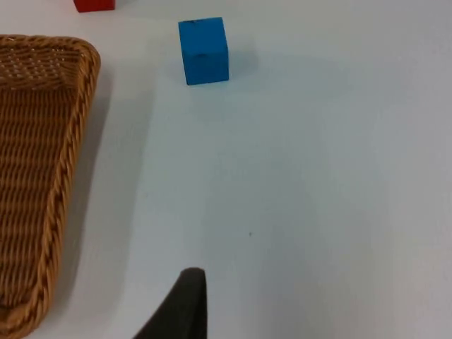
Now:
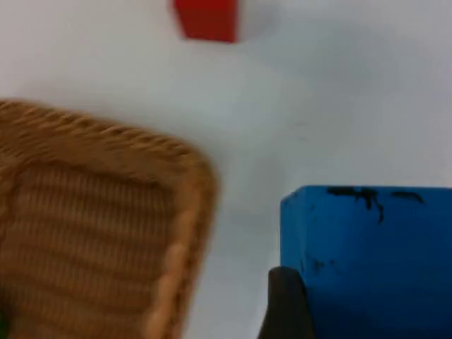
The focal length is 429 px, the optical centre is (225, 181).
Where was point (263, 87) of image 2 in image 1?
[132, 27]
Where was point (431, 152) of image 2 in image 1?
[247, 43]
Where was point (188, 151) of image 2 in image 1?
[76, 40]
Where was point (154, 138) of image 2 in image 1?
[52, 37]
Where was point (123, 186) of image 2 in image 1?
[39, 92]
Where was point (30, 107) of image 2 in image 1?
out of view
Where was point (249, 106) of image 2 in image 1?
[124, 38]
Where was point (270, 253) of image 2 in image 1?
[151, 117]
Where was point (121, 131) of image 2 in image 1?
[30, 37]
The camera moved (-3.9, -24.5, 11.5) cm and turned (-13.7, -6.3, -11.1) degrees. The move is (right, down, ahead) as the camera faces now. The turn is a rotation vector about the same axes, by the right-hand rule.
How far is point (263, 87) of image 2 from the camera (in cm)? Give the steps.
In image 1: (132, 27)
Lens distortion: small
Without the rotation = (132, 27) rotated by (13.7, 6.3, 11.1) degrees = (217, -111)
Parallax in y = -111 - 87 = -198 px
Pixels from centre = -111 - 181 = -292 px
Depth = (focal length * move down - pixels from centre * move ahead) / parallax = (429 * (-24.5) - (-292) * 11.5) / (-198) = (-10510.5 - (-3358)) / (-198) = -7152.5 / (-198) = 36.1 cm
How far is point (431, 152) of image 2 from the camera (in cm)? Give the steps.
In image 1: (247, 43)
Lens distortion: small
Without the rotation = (247, 43) rotated by (13.7, 6.3, 11.1) degrees = (341, -72)
Parallax in y = -72 - 152 = -224 px
Pixels from centre = -72 - 181 = -253 px
Depth = (focal length * move down - pixels from centre * move ahead) / parallax = (429 * (-24.5) - (-253) * 11.5) / (-224) = (-10510.5 - (-2909.5)) / (-224) = -7601 / (-224) = 33.9 cm
